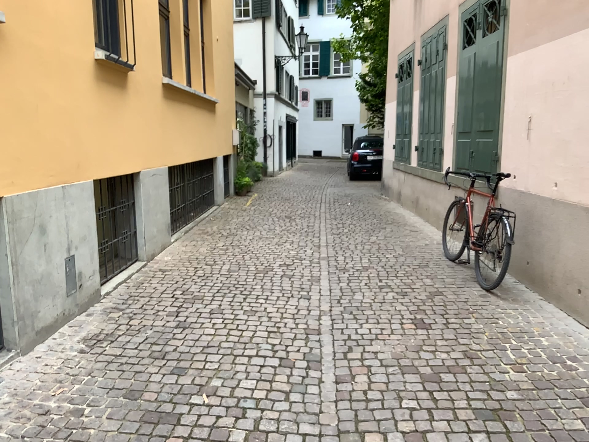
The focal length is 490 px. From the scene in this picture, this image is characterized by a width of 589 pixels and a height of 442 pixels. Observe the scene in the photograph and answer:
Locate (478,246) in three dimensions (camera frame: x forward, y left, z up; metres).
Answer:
(4.67, -1.79, -0.24)

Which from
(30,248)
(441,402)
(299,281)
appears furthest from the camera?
(299,281)

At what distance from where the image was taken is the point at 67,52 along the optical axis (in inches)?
145

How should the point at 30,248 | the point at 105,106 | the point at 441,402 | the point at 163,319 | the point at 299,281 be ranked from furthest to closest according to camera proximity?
the point at 299,281 > the point at 105,106 > the point at 163,319 > the point at 30,248 > the point at 441,402

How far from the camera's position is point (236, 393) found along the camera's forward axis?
2.82m

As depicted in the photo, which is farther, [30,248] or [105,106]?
[105,106]

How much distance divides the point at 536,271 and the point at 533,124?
1307 millimetres

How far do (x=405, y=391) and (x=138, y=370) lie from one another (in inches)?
63.4

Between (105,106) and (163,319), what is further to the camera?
(105,106)

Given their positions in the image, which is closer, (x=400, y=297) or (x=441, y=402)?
(x=441, y=402)

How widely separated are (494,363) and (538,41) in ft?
9.32

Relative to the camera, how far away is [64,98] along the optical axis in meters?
3.66

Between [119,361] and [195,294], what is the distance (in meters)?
1.37

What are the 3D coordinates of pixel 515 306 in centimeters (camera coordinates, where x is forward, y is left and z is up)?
(410, -187, -70)

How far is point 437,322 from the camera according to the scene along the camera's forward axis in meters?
3.84

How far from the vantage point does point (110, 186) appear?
470 centimetres

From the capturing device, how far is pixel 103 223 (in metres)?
4.45

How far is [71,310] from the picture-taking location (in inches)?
149

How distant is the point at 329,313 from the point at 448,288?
4.32 ft

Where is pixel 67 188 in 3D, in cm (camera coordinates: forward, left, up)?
(372, 168, 24)

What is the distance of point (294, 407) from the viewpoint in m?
2.69

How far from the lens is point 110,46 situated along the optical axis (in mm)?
4375

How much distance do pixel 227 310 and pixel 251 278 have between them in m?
0.91
